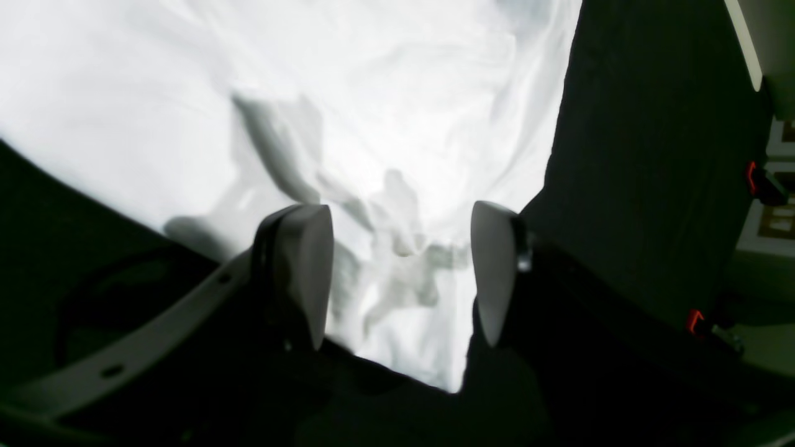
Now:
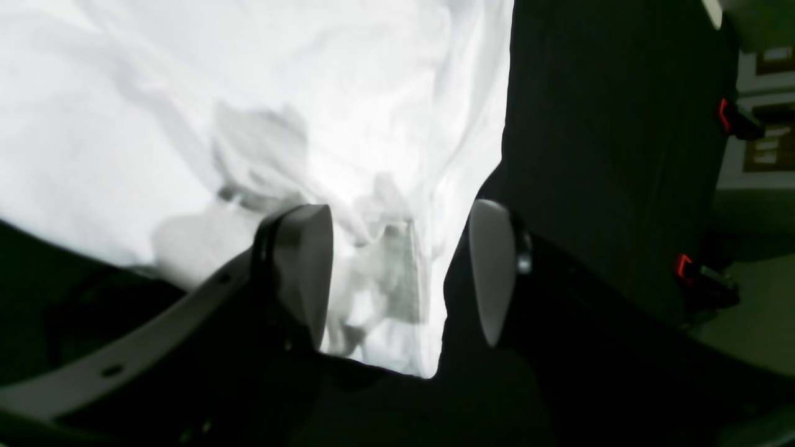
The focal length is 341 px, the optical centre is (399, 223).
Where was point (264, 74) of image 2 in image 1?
[340, 78]
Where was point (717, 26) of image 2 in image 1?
[756, 88]
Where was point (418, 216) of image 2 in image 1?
[461, 233]
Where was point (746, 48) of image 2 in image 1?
[779, 114]
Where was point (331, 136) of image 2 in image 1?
[391, 147]
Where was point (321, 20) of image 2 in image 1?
[398, 35]
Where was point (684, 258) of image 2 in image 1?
[697, 314]
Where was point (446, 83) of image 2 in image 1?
[502, 110]
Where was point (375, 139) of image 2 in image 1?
[430, 154]
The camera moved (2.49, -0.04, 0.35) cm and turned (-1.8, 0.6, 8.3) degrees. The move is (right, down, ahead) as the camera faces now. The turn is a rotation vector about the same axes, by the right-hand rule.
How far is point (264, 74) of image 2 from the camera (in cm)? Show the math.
In image 1: (340, 78)
Lens distortion: small
Without the rotation = (340, 78) rotated by (1.8, -0.6, -8.3) degrees = (314, 75)
Shift in x = 314 - 264 = 50 px
Pixels from centre = 314 - 399 = -85 px
Depth = (focal length * move right - pixels from centre * move ahead) / shift = (341 * 2.49 - (-85) * 0.35) / 50 = (849.09 - (-29.75)) / 50 = 878.84 / 50 = 17.6 cm
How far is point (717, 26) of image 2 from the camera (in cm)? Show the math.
In image 1: (756, 88)
Lens distortion: too large to triangulate
Estimated depth ≈ 54.1 cm
